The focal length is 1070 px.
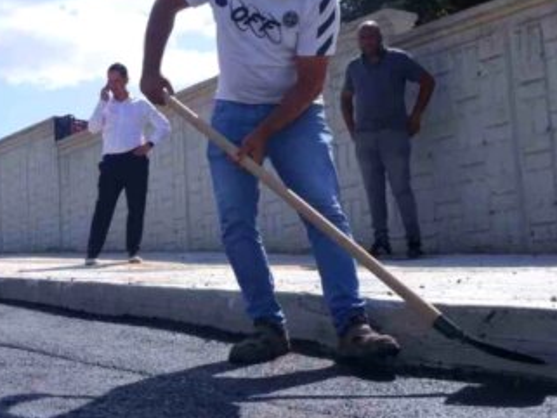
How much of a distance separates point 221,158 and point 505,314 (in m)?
1.23

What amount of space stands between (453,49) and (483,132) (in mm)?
741

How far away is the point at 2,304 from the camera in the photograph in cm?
709

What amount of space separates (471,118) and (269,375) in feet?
16.8

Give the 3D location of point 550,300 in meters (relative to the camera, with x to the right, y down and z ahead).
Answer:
(1.00, 0.34, 4.11)

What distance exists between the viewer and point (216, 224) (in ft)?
37.9

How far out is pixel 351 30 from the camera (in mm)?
9475

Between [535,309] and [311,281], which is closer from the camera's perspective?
[535,309]

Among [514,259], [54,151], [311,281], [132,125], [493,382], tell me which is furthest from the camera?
[54,151]

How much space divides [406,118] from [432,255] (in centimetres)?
109

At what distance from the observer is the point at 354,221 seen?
958 centimetres

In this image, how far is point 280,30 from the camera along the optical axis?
4132 mm

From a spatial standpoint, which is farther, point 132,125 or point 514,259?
point 132,125

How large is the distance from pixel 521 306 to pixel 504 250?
4.44 m

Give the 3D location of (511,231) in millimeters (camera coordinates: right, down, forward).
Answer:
(1725, 169, 8293)

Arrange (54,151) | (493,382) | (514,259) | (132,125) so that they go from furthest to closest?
(54,151), (132,125), (514,259), (493,382)

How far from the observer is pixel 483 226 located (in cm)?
850

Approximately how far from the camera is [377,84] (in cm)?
822

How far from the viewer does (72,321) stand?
573cm

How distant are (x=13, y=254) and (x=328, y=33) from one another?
13849 millimetres

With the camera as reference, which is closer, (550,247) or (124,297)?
(124,297)

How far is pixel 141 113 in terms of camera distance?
9.24 metres

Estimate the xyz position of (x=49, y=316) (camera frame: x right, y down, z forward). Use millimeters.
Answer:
(-1321, 624, 6084)
